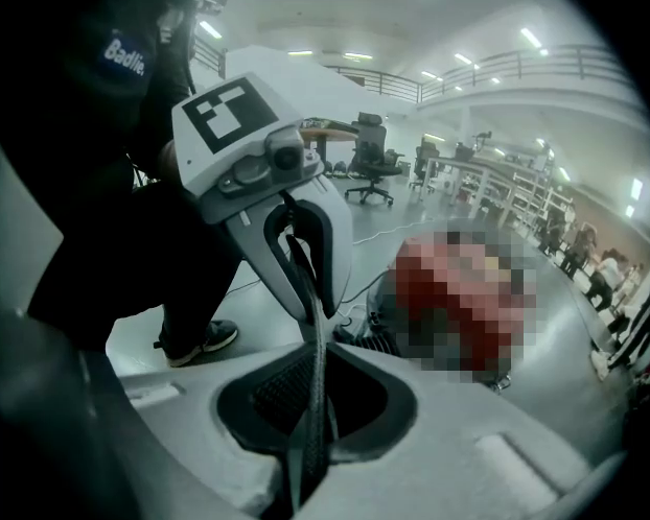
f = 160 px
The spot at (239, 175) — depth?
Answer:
Close to 99 millimetres.
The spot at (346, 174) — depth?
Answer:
Close to 3274 millimetres.
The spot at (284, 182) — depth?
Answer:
Close to 117 millimetres.
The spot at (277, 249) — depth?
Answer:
Close to 118 millimetres.
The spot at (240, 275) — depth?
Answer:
Close to 703 millimetres.
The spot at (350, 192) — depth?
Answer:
Close to 2009 millimetres.
